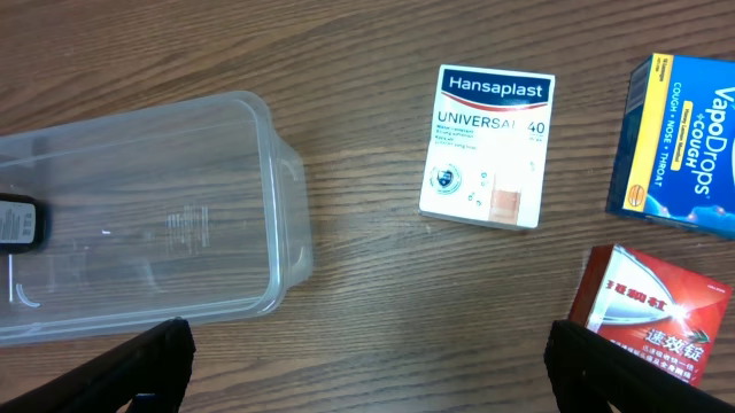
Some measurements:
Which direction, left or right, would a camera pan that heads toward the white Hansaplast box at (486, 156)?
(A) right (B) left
(A)

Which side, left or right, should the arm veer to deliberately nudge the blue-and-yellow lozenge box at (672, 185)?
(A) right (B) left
(A)

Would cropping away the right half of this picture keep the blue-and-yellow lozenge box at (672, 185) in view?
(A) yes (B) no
(B)

